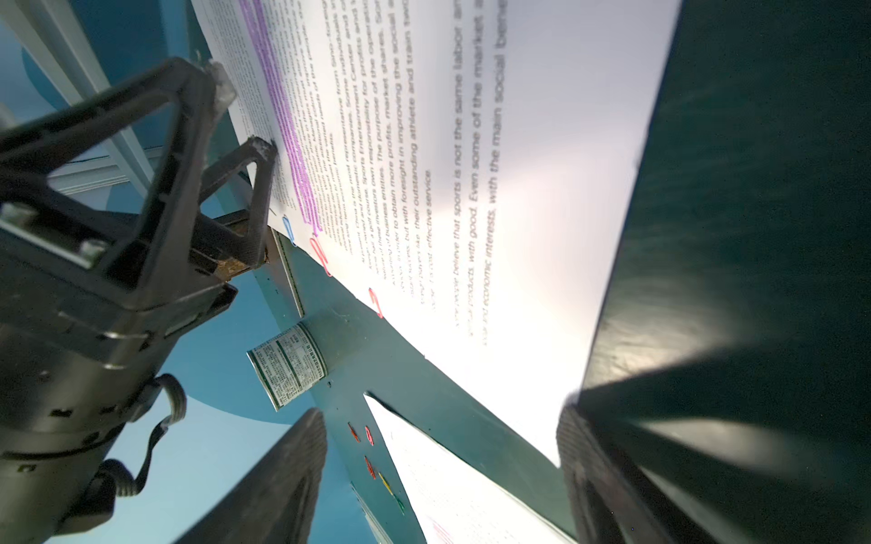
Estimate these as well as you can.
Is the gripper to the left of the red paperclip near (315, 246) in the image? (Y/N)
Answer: N
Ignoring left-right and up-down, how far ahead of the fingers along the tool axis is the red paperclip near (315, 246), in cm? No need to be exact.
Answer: roughly 13 cm
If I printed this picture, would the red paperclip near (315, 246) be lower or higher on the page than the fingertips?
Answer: higher
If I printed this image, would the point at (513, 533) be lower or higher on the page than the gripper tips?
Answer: lower
